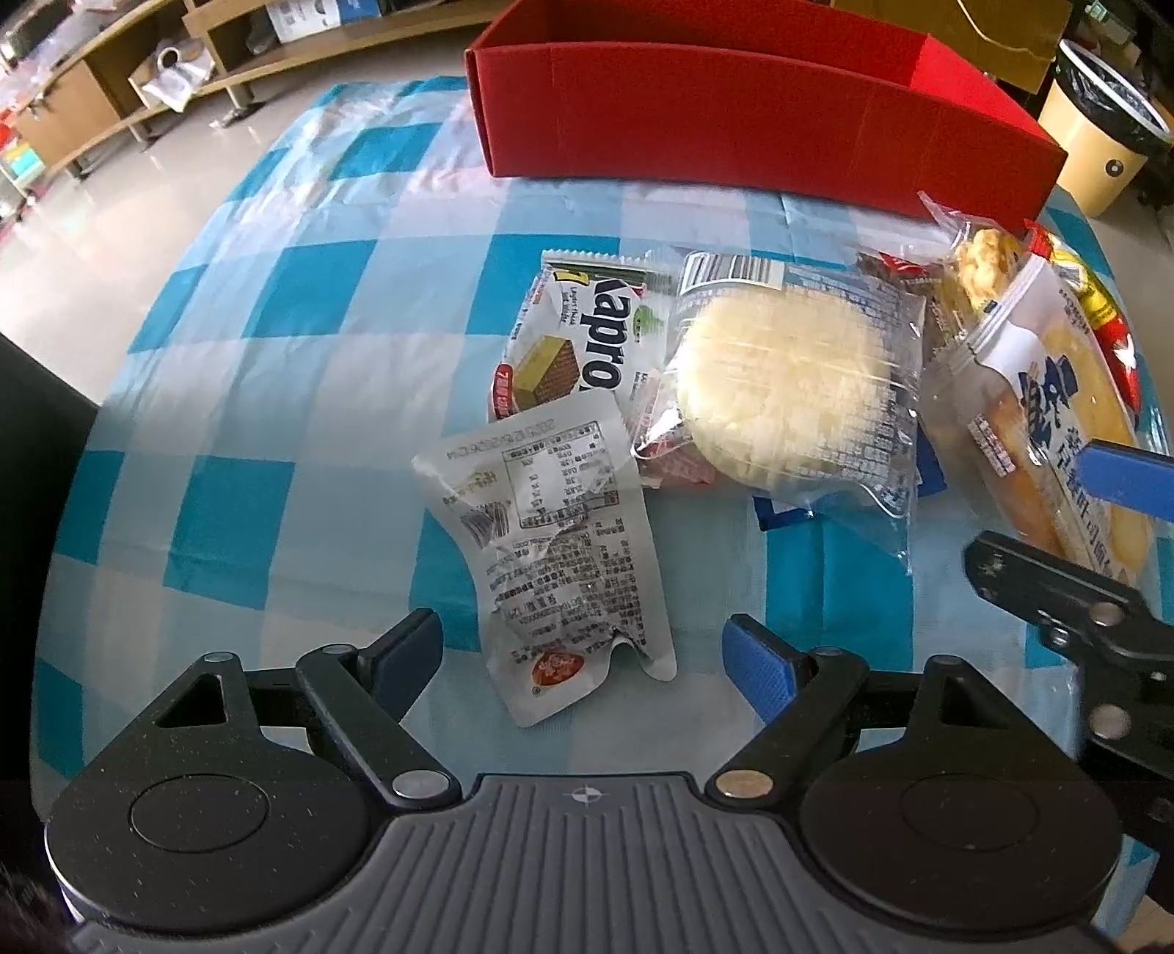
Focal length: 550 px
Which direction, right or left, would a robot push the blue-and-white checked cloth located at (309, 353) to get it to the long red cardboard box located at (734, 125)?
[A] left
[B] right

B

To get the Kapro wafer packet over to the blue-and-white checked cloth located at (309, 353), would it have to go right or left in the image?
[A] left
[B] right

A

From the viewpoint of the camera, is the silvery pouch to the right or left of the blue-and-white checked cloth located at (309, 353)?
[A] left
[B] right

B

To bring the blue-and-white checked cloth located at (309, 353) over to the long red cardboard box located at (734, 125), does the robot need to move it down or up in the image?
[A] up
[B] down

A

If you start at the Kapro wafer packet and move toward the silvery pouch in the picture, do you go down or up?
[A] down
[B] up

A

